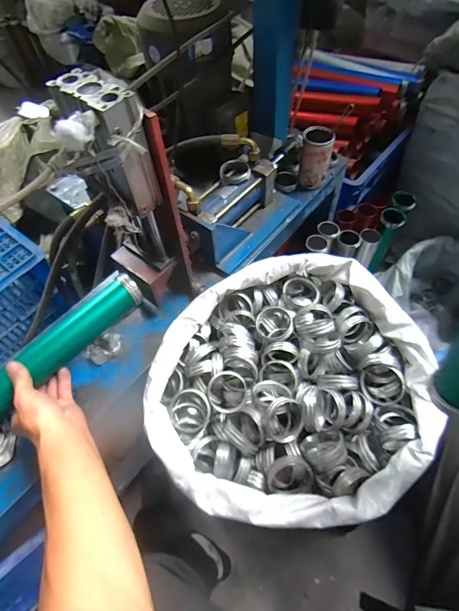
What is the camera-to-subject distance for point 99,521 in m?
0.319

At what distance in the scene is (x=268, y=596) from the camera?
2.397 ft

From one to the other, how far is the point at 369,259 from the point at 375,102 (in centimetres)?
40.3

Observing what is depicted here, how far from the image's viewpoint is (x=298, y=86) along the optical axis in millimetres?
843

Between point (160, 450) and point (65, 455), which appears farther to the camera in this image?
point (160, 450)

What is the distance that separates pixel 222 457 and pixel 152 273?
28.8 cm

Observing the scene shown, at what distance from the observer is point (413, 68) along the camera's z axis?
37.85 inches

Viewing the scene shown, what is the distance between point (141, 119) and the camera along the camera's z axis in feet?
1.117

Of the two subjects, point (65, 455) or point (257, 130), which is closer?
point (65, 455)

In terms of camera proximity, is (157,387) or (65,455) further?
(157,387)

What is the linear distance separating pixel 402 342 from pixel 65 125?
18.92 inches

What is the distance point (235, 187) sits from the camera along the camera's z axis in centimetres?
62.7

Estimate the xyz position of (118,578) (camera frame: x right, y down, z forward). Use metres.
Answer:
(-0.097, 0.240, 0.287)

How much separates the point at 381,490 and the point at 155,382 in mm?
316

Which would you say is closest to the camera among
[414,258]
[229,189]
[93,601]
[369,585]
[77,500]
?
[93,601]

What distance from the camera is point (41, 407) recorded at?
0.398 m

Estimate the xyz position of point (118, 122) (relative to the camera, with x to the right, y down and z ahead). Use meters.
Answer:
(-0.111, -0.183, 0.328)

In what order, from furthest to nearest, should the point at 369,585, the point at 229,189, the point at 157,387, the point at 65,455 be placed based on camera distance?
the point at 369,585 > the point at 229,189 > the point at 157,387 > the point at 65,455

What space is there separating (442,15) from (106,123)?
1183mm

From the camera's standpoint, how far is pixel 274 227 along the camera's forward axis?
26.68 inches

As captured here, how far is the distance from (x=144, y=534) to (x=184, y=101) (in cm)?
99.5

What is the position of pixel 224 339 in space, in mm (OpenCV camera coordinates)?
(-8, 52, 510)

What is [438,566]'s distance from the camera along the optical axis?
42.4cm
